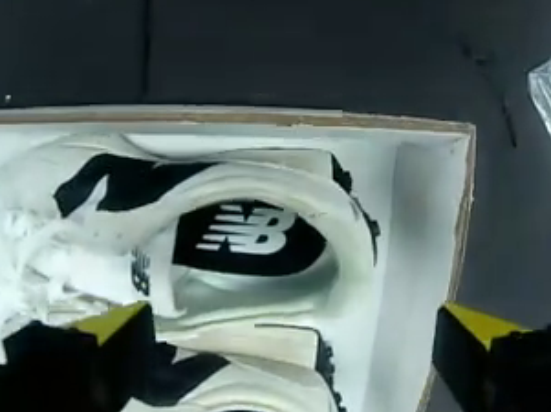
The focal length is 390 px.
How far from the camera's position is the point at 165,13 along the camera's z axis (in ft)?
0.79

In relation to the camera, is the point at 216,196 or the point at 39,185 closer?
the point at 216,196

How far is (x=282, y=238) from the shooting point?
0.23 meters

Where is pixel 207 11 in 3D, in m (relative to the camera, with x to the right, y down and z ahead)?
(-0.048, -0.133, 0.240)

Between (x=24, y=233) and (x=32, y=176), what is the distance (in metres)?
0.04

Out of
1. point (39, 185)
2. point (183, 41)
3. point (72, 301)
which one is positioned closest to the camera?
point (72, 301)

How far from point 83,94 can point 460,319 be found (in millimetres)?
273

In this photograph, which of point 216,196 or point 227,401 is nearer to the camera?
point 216,196

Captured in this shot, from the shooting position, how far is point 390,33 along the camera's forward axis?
24.6 centimetres

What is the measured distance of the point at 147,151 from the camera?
0.25 metres

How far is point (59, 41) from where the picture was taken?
0.24m

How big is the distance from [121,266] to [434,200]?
0.17 meters

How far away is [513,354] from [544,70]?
11.48 inches

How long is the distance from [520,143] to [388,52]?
0.14 metres

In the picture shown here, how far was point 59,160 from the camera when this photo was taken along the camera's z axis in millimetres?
216

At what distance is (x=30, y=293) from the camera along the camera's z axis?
195 mm

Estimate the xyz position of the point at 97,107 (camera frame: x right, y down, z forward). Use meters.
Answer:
(-0.130, -0.070, 0.255)

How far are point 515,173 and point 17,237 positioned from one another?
14.41 inches

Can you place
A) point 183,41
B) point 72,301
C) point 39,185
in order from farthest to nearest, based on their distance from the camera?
point 183,41 > point 39,185 > point 72,301

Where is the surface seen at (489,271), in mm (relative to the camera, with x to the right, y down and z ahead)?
(186, 61, 298)

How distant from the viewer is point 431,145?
206 mm

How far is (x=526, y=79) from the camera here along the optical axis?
10.06 inches

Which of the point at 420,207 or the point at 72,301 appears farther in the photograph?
the point at 420,207
